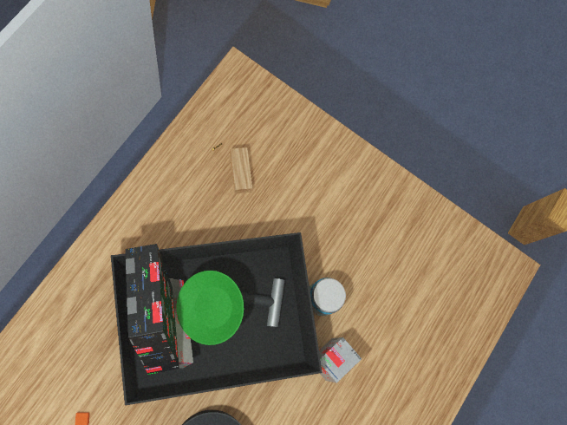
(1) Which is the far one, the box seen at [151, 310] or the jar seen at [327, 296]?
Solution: the jar
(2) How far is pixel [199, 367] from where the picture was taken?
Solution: 1.45 m
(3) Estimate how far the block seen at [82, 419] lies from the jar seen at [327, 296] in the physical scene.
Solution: 0.59 m
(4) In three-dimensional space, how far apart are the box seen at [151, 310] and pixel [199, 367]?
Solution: 0.32 m
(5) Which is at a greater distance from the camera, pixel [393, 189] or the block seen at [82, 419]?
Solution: pixel [393, 189]
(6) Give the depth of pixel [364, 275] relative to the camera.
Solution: 1.55 m
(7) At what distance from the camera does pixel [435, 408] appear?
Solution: 1.50 m
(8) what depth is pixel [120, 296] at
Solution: 1.38 m
